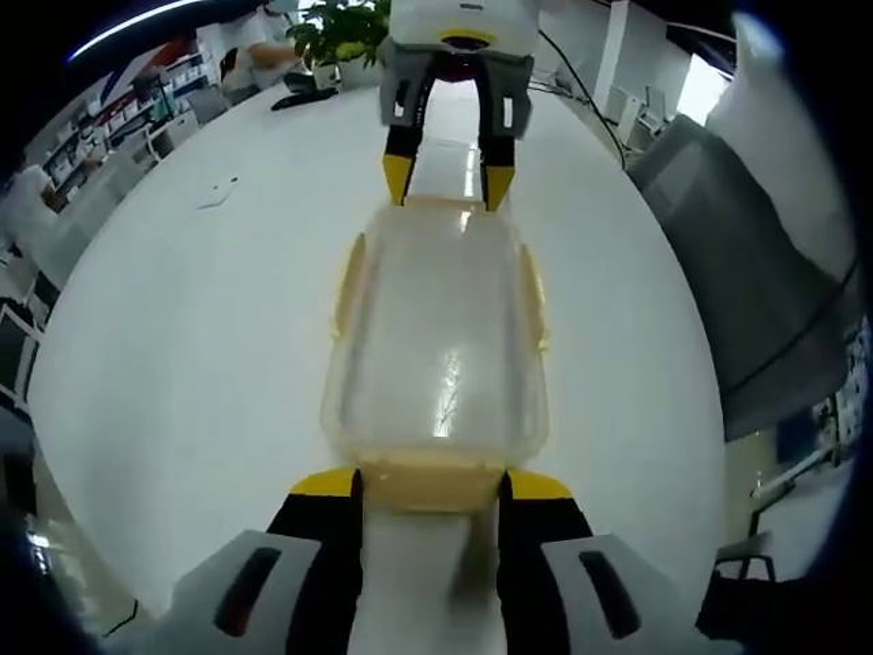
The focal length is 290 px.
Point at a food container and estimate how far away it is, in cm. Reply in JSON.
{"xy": [434, 403], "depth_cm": 14.8}
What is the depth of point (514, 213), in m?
0.25
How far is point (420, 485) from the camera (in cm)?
11.0
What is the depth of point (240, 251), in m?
0.22
